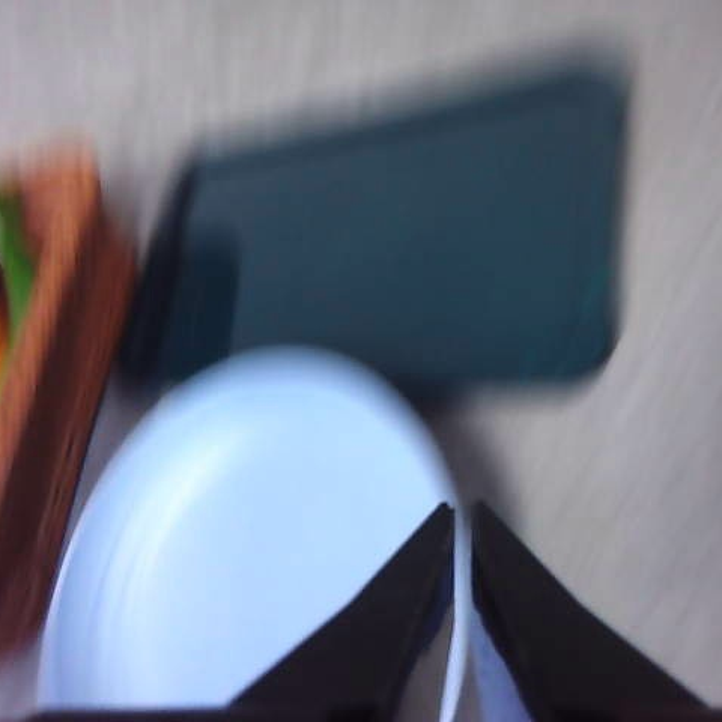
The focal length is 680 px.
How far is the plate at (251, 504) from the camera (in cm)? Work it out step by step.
Actual size ≈ 17.6 cm
Edges: (39, 695), (384, 384)
Size in the image = √((384 − 39)² + (695 − 384)²) = 464 px
Depth = focal length × actual size ÷ size in the image = 680 × 17.6 ÷ 464 = 25.8 cm
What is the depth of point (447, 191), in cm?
30.3
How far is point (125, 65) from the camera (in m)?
0.513
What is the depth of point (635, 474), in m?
0.228
